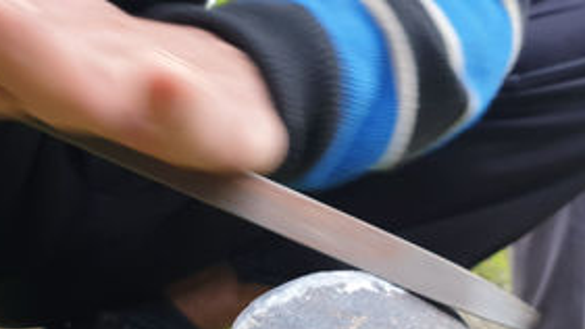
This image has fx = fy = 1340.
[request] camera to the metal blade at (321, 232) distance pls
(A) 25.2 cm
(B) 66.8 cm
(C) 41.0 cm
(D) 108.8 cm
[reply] B
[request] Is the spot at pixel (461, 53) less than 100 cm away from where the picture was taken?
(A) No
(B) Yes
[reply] B
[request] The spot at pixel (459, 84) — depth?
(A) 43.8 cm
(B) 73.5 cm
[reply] B
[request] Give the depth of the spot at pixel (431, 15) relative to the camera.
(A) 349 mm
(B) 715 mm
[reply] B
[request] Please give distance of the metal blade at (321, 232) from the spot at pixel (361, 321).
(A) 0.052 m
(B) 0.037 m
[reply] A
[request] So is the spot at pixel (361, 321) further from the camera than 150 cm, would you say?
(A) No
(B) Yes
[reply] A
